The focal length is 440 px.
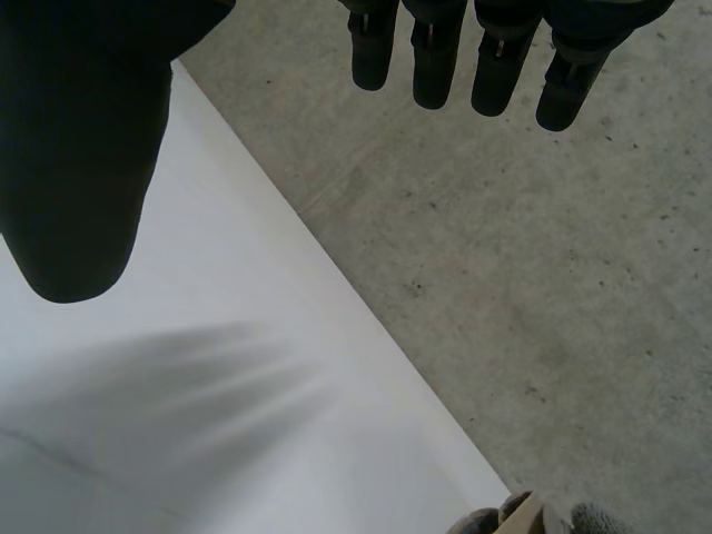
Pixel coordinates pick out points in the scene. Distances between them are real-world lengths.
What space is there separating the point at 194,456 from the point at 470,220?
495 mm

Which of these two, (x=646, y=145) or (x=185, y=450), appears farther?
(x=646, y=145)

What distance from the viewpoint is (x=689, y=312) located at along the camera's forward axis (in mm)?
523

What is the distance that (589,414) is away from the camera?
1.814 feet

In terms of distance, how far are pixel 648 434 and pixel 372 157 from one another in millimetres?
515

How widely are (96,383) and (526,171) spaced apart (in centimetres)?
55.8

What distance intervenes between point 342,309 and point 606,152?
1.295 feet

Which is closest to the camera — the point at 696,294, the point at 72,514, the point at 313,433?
the point at 72,514

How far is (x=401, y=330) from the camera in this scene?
63.8 centimetres

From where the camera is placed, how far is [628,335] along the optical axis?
0.543 metres

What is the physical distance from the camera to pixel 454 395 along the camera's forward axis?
60.8cm

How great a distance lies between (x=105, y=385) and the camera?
0.649ft

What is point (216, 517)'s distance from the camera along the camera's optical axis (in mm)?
195

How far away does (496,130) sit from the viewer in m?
0.607

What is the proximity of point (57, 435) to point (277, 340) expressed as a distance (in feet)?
0.624

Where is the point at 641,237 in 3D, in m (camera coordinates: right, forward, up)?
(0.362, 0.543, 0.032)

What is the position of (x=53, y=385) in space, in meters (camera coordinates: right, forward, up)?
(-0.123, 0.178, -0.050)

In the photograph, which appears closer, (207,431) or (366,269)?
(207,431)

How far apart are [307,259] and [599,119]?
0.420 m

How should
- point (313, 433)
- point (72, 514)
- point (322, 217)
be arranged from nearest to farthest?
1. point (72, 514)
2. point (313, 433)
3. point (322, 217)

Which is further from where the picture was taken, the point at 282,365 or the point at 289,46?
the point at 289,46

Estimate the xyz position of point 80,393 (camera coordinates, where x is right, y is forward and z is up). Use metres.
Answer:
(-0.116, 0.185, -0.055)

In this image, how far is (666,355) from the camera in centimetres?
52.8
